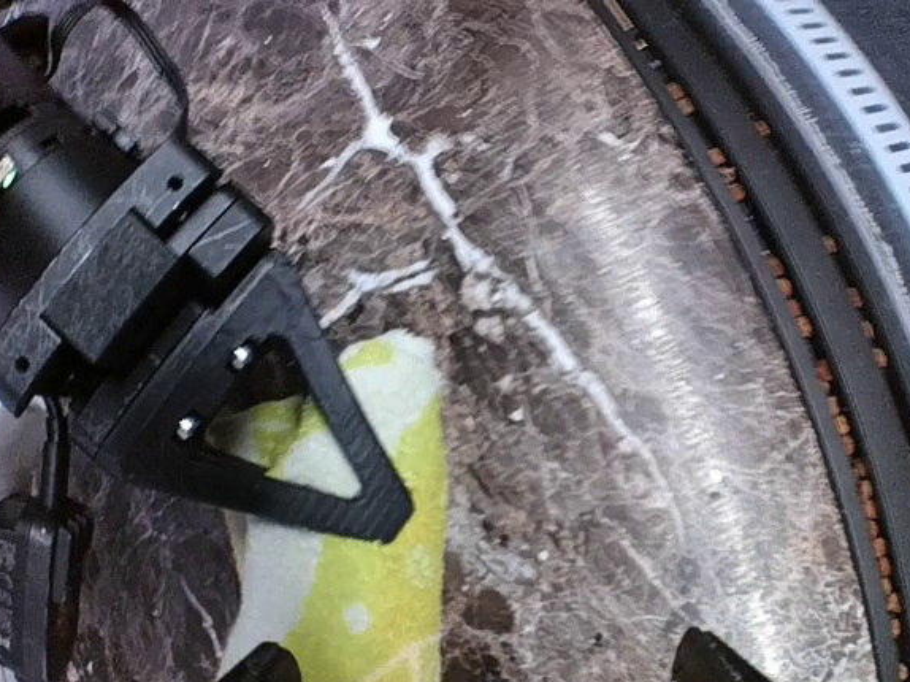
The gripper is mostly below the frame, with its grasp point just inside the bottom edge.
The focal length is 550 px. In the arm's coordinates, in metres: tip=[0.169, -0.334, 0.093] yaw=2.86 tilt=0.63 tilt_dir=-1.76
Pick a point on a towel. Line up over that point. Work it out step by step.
Towel: at (354, 606)
Spot straight below the gripper: (504, 597)
Error right in the picture ≈ -0.037 m
Error up in the picture ≈ 0.005 m
Picture right, in the arm's axes = (cos(yaw), sin(yaw)) = (cos(2.86), sin(2.86)) = (-0.961, 0.278)
Picture up, in the arm's axes = (-sin(yaw), cos(yaw)) = (-0.278, -0.961)
Move = error right × picture right + error up × picture up = -0.037 × (-0.961, 0.278) + 0.005 × (-0.278, -0.961) = (0.034, -0.015) m
New position = tip + move = (0.169, -0.334) + (0.034, -0.015) = (0.203, -0.349) m
Distance to move = √(0.034² + (-0.015)²) = 0.037 m
Lined up before moving (within 0.02 m)? 0.037 ≥ 0.02, so no
